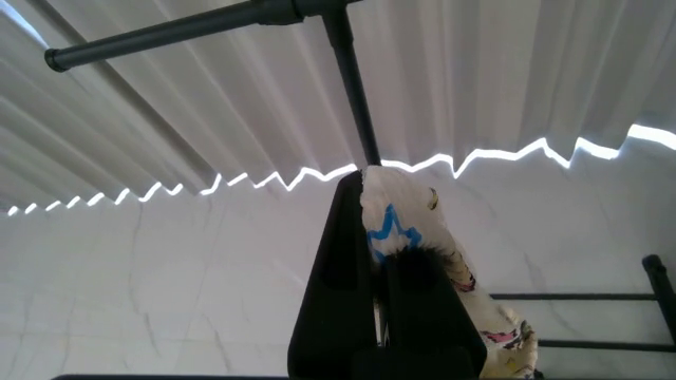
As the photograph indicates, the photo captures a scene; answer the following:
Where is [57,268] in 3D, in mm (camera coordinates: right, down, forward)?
(-1413, 391, 1753)

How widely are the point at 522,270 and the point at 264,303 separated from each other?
3.129 ft

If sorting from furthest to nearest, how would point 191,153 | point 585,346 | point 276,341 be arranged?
point 191,153 > point 276,341 > point 585,346

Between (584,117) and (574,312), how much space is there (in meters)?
0.679

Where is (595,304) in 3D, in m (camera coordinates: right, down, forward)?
(0.813, 0.349, 1.056)

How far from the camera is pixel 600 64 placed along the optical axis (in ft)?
3.408

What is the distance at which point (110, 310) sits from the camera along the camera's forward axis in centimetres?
153.2

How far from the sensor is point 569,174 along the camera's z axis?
1.296m

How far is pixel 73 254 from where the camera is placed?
5.819 feet

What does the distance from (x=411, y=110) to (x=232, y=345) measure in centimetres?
111.4

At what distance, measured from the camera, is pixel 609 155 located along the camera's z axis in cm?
128.9

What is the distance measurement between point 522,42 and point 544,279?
2.489ft

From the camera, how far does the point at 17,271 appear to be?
1.810m

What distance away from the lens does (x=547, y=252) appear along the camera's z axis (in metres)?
1.179

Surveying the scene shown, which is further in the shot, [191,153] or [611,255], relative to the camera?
[191,153]

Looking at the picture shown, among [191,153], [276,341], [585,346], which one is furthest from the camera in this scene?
[191,153]

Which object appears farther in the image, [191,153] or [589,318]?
[191,153]

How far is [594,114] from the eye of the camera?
1.219 m

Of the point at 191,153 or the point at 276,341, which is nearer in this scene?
the point at 276,341

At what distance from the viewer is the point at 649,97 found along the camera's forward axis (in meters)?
1.154

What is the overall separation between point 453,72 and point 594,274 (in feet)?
2.625

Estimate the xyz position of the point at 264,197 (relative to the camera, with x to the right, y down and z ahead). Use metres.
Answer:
(-0.328, 0.027, 1.639)

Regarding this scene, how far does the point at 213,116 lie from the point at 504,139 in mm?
1167
